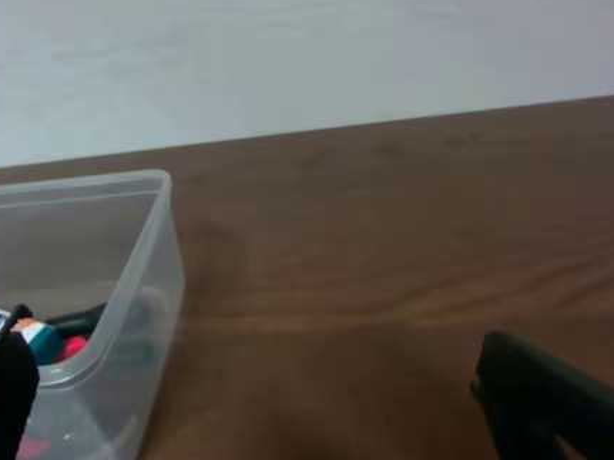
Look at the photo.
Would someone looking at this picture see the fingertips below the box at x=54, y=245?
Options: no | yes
yes

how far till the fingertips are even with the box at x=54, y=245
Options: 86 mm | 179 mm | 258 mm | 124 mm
258 mm

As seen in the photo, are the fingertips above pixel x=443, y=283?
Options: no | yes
no

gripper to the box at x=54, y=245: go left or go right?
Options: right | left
left

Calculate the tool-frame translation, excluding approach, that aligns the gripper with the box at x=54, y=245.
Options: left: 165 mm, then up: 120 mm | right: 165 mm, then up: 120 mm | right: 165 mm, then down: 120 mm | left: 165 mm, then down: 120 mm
left: 165 mm, then down: 120 mm

